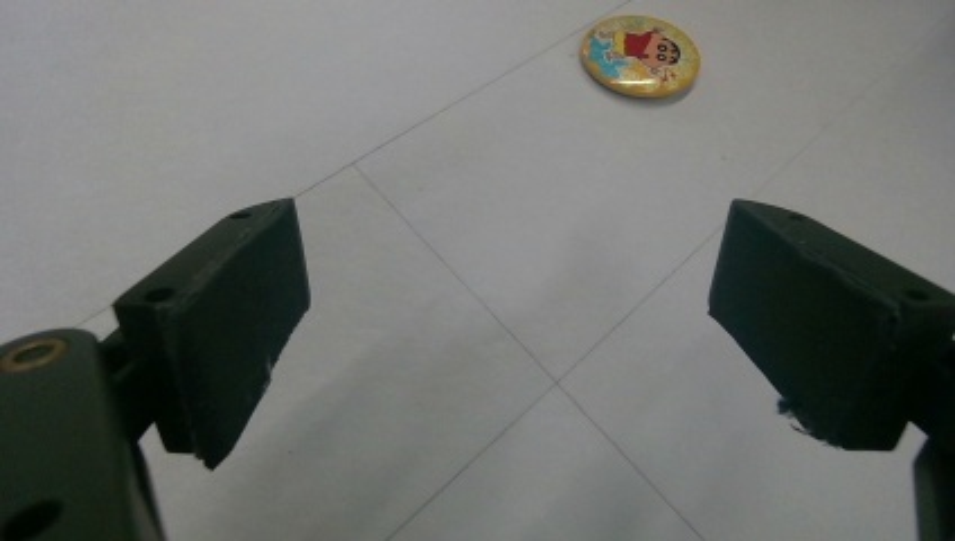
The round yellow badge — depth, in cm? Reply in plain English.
17.9 cm from the camera.

